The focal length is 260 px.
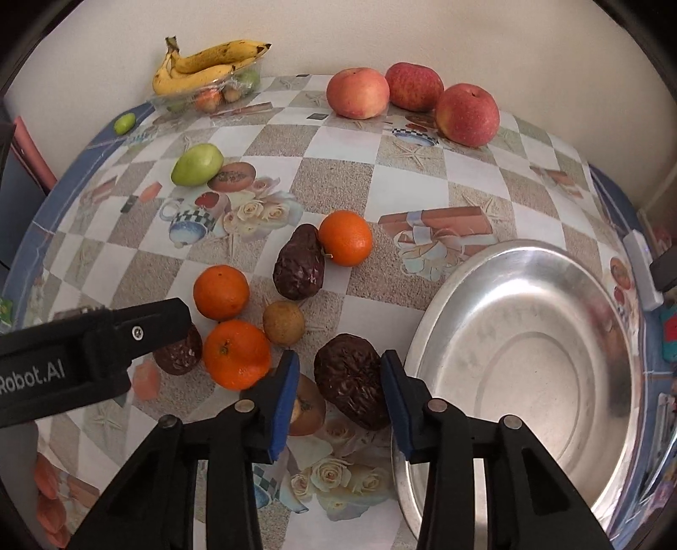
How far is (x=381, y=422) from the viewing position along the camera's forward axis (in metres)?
0.123

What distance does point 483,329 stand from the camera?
159 mm

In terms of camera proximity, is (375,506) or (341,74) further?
(341,74)

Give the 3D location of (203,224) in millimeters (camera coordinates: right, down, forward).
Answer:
(-117, -58, 201)

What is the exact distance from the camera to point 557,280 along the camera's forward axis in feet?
0.512

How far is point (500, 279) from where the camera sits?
0.521ft

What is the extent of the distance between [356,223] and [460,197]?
11.2cm

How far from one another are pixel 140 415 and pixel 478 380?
0.789 feet

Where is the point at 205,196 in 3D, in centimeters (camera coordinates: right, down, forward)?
(-12.7, -9.1, 21.5)

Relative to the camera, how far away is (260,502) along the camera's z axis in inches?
4.56

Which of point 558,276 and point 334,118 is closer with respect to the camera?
point 558,276

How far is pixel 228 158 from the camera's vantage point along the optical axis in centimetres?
23.2

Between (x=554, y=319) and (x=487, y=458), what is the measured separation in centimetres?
16.5

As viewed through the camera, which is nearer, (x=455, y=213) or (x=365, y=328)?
(x=365, y=328)

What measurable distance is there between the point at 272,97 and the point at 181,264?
0.294 m

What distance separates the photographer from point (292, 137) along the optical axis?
0.239 m

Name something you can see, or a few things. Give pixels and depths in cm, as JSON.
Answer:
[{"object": "wrinkled dark-brown avocado", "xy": [351, 381], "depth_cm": 12.2}]

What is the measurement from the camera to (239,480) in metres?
0.047
